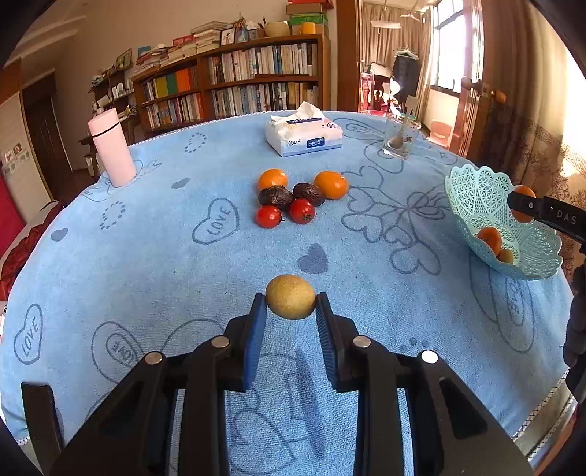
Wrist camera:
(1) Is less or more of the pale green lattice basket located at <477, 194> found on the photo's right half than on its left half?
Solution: more
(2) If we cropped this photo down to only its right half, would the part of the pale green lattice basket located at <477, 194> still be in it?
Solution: yes
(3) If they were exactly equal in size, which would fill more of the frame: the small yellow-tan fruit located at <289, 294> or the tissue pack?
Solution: the small yellow-tan fruit
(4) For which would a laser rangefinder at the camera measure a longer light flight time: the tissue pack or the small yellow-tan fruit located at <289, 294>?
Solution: the tissue pack
